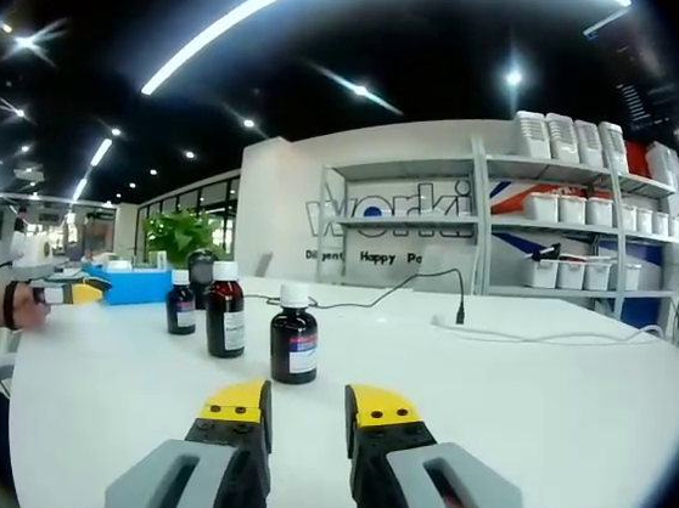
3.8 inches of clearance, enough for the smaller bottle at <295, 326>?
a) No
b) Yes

b

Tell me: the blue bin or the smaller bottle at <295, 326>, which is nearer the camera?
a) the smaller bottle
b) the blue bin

a

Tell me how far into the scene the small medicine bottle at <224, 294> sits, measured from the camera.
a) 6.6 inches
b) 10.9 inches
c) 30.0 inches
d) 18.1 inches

b

